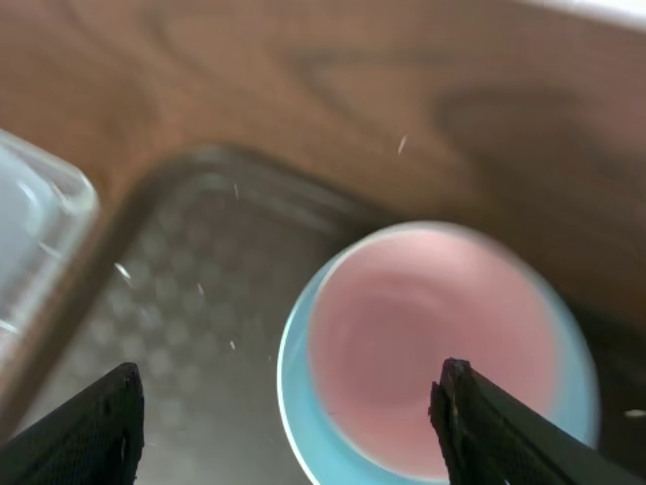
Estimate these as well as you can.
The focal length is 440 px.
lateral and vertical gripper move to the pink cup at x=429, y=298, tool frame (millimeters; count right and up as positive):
(65, -32)
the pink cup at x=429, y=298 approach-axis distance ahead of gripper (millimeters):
93
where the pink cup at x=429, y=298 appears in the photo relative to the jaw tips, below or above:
above
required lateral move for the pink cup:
right
